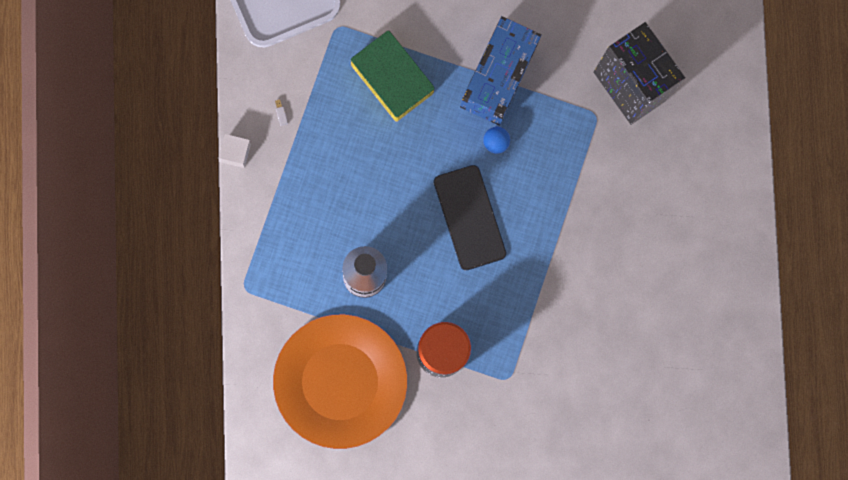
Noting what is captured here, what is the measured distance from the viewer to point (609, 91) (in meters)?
2.64

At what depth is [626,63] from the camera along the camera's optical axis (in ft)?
8.18

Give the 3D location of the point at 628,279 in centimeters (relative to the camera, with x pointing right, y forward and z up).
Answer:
(30.3, 262.5, -5.8)

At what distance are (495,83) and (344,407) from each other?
1.706ft

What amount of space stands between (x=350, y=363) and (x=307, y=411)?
0.09 meters

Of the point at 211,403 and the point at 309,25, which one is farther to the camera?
the point at 211,403

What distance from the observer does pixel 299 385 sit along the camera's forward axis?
101.66 inches

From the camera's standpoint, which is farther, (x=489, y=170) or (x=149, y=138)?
(x=149, y=138)

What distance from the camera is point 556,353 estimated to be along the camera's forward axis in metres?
2.61

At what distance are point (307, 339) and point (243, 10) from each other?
0.50m

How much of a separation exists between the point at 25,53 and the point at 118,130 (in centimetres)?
81.7

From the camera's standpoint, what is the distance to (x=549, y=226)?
2.63 metres

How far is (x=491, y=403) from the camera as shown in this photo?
2.60 meters

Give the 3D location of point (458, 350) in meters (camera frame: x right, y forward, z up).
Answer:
(0.049, 2.492, -0.155)

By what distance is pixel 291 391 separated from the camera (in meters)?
2.58

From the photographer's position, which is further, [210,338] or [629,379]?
[210,338]

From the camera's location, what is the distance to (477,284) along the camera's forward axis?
8.580 ft
